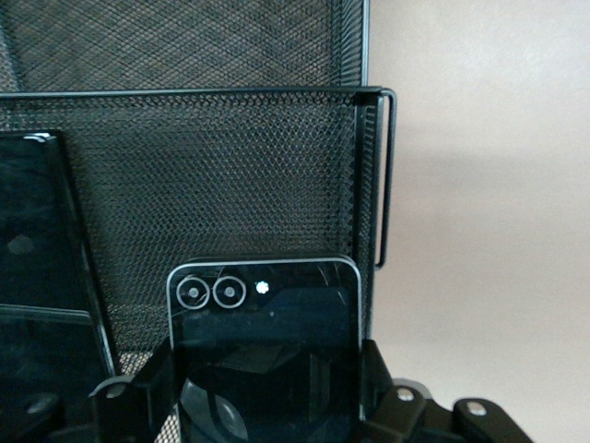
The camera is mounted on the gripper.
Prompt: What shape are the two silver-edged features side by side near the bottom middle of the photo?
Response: Round, like circles

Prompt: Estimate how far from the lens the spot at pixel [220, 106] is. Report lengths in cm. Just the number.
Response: 15.8

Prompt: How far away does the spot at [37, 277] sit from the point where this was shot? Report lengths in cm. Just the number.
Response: 17.4

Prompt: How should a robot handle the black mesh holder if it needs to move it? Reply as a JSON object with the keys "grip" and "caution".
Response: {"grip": "hold it by the solid wire frame at its edge", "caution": "avoid pressing on the mesh, and take out loose items first"}

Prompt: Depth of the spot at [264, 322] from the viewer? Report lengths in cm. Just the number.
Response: 14.3

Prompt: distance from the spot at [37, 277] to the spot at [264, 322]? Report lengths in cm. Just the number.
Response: 11.9

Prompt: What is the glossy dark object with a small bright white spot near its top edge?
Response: It is a phone, seen from the back.

